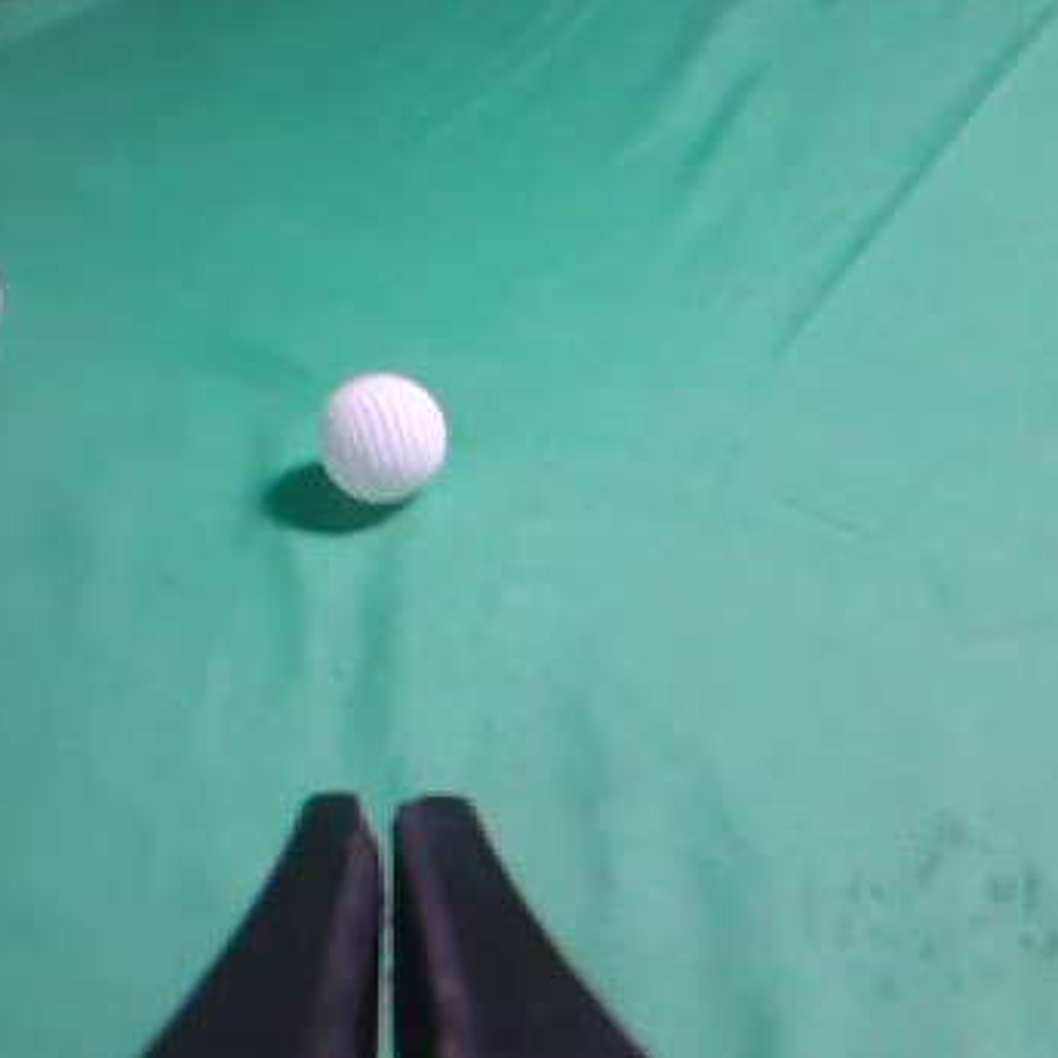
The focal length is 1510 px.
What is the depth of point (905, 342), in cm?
49.2
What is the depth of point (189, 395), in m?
0.56
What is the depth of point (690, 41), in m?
0.70
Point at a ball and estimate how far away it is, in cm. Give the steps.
Location: (382, 419)
Opposite edges: (385, 373), (385, 502)
Size in pixels = 502 - 373 = 129 px
Real size ≈ 4.1 cm
Depth = focal length · real size / size in pixels = 1510 · 4.1 / 129 = 48.0 cm
